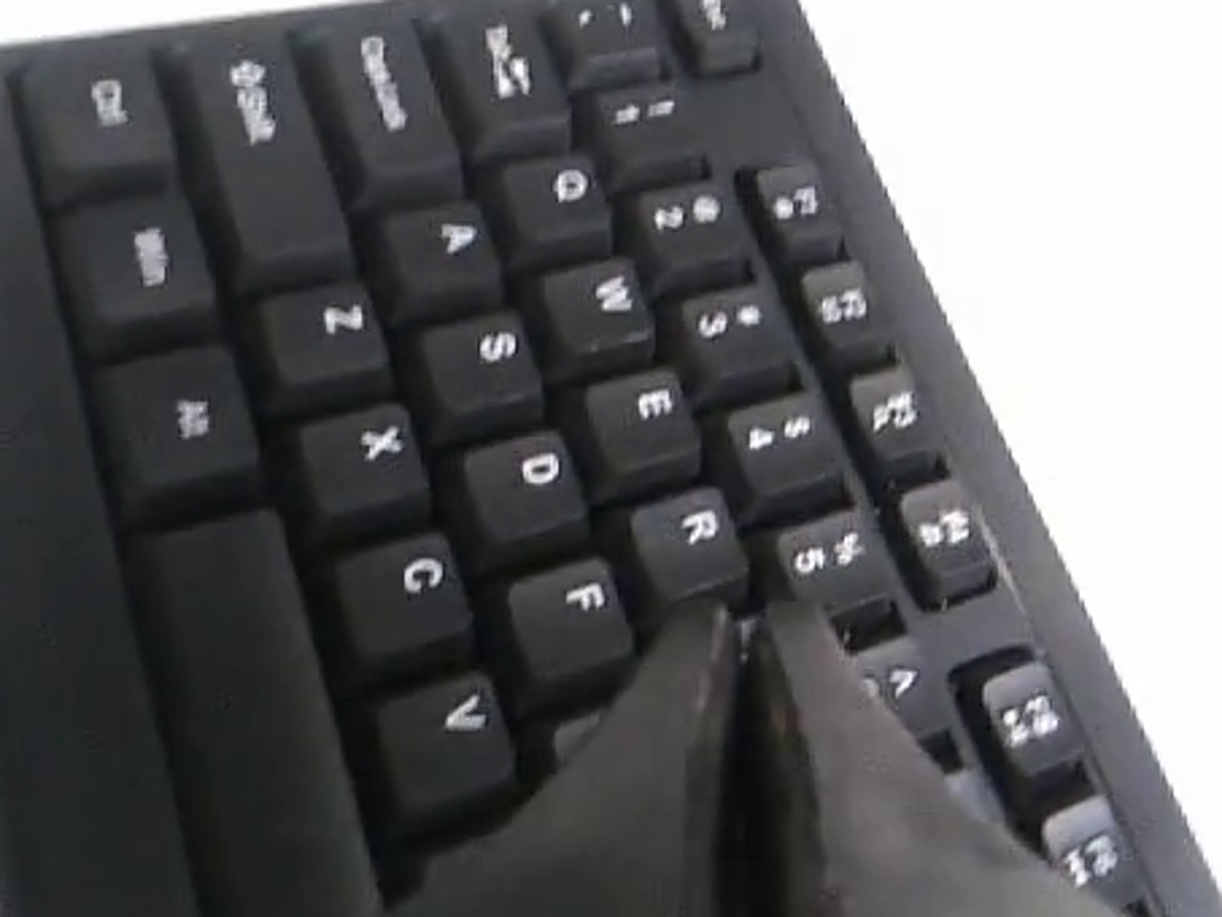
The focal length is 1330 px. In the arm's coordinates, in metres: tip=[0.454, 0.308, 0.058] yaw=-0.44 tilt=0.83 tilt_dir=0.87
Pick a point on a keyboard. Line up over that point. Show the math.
Keyboard: at (389, 349)
Going straight down, the gripper lands at: (578, 851)
Error right in the image ≈ -0.034 m
Error up in the image ≈ 0.063 m
Image right, in the arm's axes = (cos(yaw), sin(yaw)) = (cos(-0.44), sin(-0.44)) = (0.905, -0.426)
Image up, in the arm's axes = (-sin(yaw), cos(yaw)) = (0.426, 0.905)
Move = error right × image right + error up × image up = -0.034 × (0.905, -0.426) + 0.063 × (0.426, 0.905) = (-0.004, 0.071) m
Target = tip + move = (0.454, 0.308) + (-0.004, 0.071) = (0.450, 0.379) m
Length of the move = √((-0.004)² + 0.071²) = 0.071 m
Lined up before moving (within 0.02 m)? 0.071 ≥ 0.02, so no
